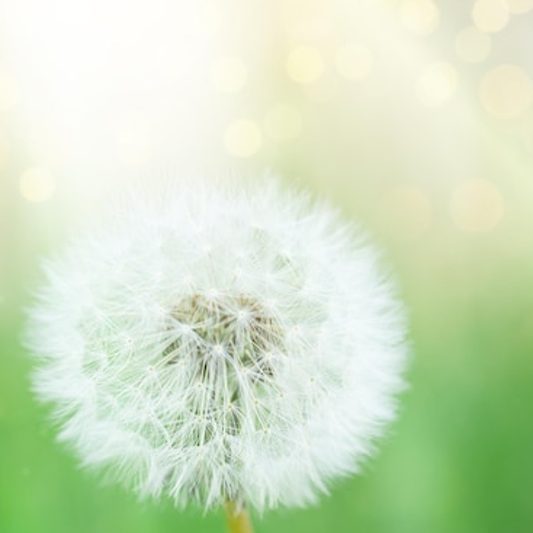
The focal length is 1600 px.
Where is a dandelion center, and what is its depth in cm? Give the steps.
Pixel: (225, 342)
Endpoints: (167, 318), (276, 360)
Apparent size = √((276 − 167)² + (360 − 318)²) = 117 px
Physical size ≈ 1.4 cm
Depth = focal length × physical size / apparent size = 1600 × 1.4 / 117 = 19.1 cm
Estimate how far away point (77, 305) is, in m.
0.200
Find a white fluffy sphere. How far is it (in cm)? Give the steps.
Pixel: (221, 346)
Endpoints: (29, 331), (404, 357)
Apparent size = √((404 − 29)² + (357 − 331)²) = 376 px
Physical size ≈ 4.6 cm
Depth = focal length × physical size / apparent size = 1600 × 4.6 / 376 = 19.6 cm
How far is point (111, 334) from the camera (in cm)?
19.5
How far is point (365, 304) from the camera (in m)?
0.205
